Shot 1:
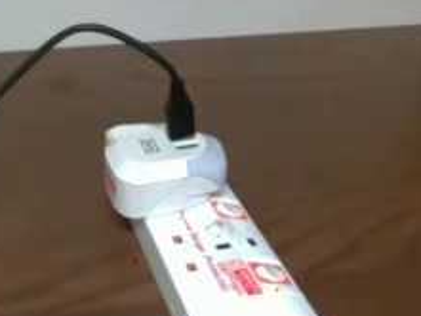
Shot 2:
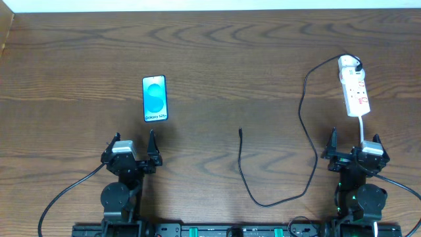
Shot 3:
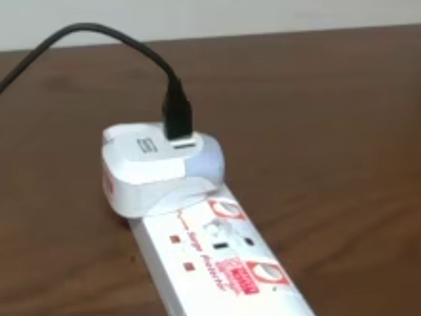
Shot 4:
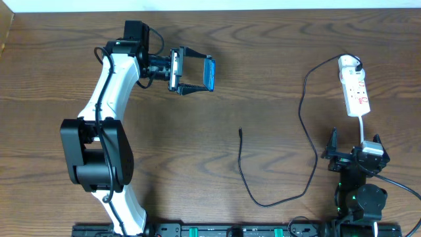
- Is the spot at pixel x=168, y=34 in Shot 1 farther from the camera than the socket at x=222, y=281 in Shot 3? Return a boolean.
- true
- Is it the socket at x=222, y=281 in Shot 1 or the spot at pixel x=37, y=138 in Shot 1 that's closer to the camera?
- the socket at x=222, y=281 in Shot 1
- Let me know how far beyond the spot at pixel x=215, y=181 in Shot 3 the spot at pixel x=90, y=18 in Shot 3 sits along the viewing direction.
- 9.5 in
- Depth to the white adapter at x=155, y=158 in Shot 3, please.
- 13.6 in
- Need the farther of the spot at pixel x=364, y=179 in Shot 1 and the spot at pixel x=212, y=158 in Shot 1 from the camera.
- the spot at pixel x=364, y=179 in Shot 1
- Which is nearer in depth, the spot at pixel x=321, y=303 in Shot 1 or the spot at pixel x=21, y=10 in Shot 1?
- the spot at pixel x=321, y=303 in Shot 1
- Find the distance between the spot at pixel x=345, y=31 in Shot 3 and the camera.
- 28.1 in
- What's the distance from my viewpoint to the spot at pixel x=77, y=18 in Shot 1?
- 23.6 in
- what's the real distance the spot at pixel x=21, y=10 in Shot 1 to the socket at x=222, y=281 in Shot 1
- 14.9 in
